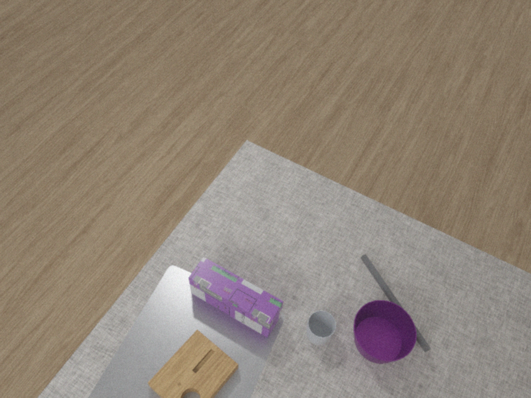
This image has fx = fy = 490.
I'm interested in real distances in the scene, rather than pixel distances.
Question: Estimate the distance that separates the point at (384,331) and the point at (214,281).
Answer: approximately 369 mm

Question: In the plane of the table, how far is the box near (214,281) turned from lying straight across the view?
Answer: approximately 30 degrees

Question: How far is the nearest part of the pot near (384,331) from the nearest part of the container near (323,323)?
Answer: approximately 34 mm

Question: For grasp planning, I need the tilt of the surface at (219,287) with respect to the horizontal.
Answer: approximately 0 degrees

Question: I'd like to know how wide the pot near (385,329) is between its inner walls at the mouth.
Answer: approximately 120 mm

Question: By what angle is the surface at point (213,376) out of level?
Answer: approximately 0 degrees

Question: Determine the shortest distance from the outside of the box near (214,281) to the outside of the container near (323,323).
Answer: approximately 57 mm

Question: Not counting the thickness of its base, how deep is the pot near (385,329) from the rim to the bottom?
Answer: approximately 57 mm

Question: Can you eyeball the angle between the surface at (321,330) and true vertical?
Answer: approximately 90 degrees

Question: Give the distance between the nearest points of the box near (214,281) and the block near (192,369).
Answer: approximately 65 mm

